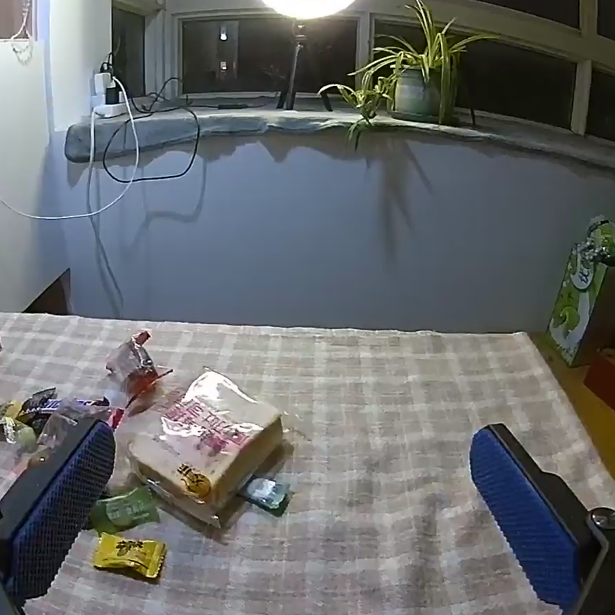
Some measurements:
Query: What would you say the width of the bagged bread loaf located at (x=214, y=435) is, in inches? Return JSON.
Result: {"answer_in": 3.1}
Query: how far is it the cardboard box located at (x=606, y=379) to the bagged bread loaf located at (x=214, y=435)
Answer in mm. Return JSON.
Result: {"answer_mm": 785}
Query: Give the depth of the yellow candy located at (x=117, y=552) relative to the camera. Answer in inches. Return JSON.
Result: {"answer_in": 8.8}
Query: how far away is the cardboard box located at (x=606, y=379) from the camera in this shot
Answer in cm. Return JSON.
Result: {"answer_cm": 67.5}
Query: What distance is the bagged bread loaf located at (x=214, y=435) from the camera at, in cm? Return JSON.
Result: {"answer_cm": 29.1}
